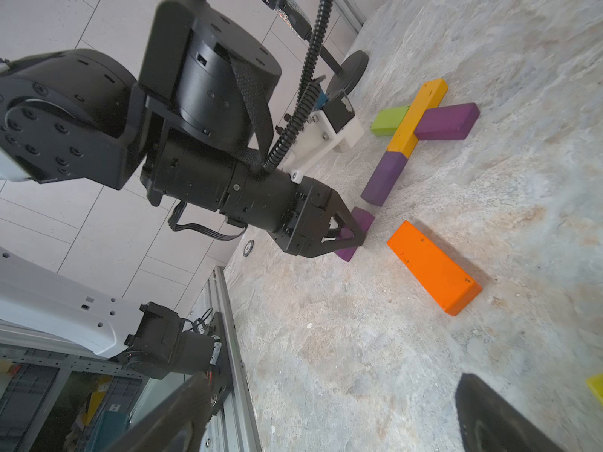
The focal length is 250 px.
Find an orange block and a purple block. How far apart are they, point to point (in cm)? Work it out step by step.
Orange block: pixel (453, 287), depth ≈ 18.5 cm
Purple block: pixel (445, 123), depth ≈ 25.9 cm
Gap across the image ≈ 14.6 cm
Depth gap = 25.9 - 18.5 = 7.4 cm
Distance = √(gap across the image² + depth gap²) = √(14.6² + 7.4²) = 16.4 cm
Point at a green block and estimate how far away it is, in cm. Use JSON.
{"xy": [387, 121], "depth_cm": 34.4}
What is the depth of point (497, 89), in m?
0.248
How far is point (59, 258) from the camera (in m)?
0.597
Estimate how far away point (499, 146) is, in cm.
22.1
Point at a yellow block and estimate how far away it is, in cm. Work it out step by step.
Location: (432, 91)
Edge pixels: (398, 151), (439, 79)
Apparent size = √((439 - 398)² + (151 - 79)²) = 83 px
Actual size ≈ 9.3 cm
Depth = focal length · actual size / apparent size = 250 · 9.3 / 83 = 28.0 cm
